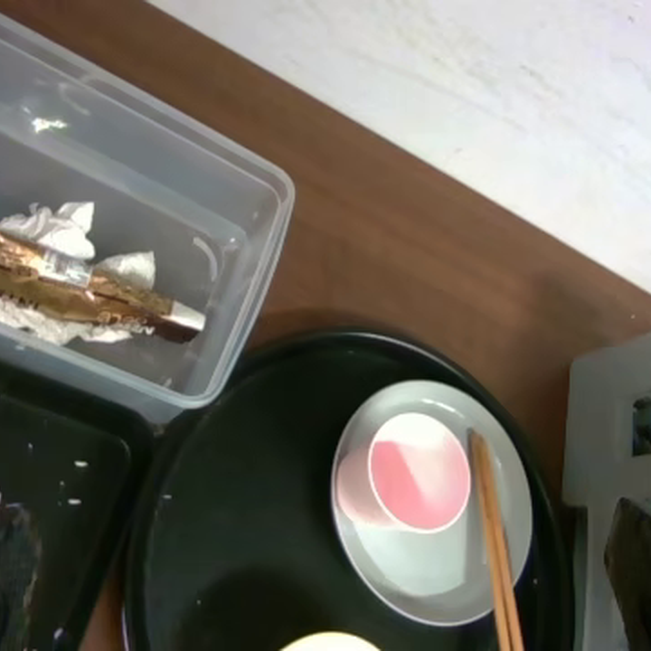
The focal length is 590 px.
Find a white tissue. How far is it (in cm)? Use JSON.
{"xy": [51, 228], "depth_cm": 38.1}
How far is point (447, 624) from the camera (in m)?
0.429
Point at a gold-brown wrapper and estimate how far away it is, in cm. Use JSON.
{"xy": [24, 272], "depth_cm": 36.4}
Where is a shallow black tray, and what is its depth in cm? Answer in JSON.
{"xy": [245, 581], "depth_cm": 40.6}
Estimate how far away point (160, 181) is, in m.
0.462
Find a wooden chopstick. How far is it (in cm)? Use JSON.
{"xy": [501, 575], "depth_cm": 45.8}
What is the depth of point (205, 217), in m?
0.477
